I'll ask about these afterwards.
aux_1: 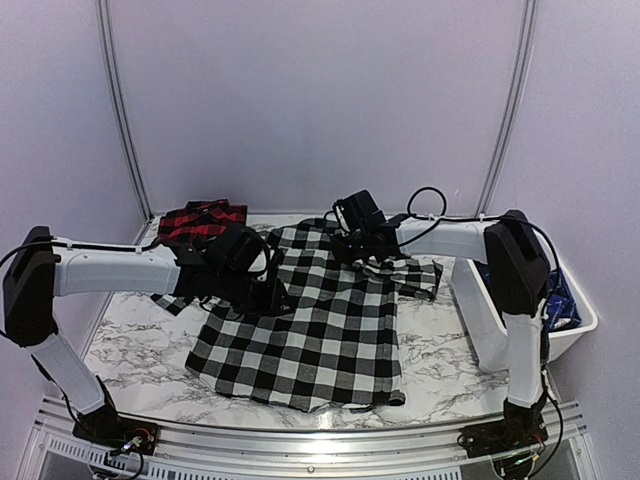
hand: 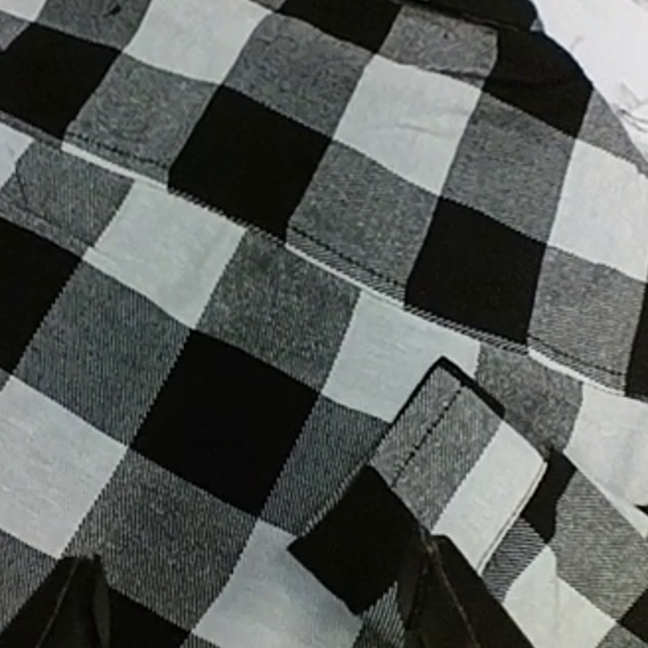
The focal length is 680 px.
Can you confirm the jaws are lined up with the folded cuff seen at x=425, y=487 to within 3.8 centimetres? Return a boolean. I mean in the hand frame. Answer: False
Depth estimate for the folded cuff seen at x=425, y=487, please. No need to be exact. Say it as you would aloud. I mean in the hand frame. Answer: Seventeen centimetres
